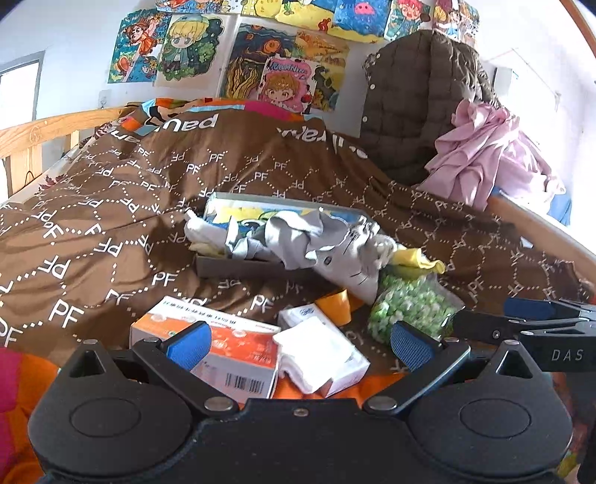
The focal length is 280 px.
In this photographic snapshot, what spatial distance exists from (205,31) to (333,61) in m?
0.592

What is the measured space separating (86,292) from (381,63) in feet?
3.659

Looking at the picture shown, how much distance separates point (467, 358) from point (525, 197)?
30.10 inches

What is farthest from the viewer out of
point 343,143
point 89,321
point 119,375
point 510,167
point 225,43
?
point 225,43

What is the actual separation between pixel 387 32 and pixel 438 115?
679 millimetres

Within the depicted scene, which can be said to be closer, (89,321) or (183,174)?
(89,321)

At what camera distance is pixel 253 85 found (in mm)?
1029

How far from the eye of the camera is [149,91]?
926 millimetres

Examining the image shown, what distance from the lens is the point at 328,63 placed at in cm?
103.5

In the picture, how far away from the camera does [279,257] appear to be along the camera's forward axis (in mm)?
360

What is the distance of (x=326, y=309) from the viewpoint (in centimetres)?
34.0

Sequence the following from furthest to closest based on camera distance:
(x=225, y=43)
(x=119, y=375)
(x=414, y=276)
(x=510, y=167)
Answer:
1. (x=225, y=43)
2. (x=510, y=167)
3. (x=414, y=276)
4. (x=119, y=375)

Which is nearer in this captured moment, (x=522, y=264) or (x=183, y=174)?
(x=522, y=264)

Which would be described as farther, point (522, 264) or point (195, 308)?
point (522, 264)

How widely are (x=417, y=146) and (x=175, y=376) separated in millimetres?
920

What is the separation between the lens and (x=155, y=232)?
377mm

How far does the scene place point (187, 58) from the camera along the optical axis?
2.935ft

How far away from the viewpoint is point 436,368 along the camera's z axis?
0.239 ft

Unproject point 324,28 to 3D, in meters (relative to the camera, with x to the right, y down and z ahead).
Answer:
(0.102, -1.024, 0.934)

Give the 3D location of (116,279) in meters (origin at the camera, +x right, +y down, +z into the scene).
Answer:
(-0.219, 0.027, 0.278)

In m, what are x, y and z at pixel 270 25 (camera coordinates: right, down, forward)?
(-0.136, -1.003, 0.894)

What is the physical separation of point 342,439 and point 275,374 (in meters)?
0.169

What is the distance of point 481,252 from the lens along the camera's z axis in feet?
1.547
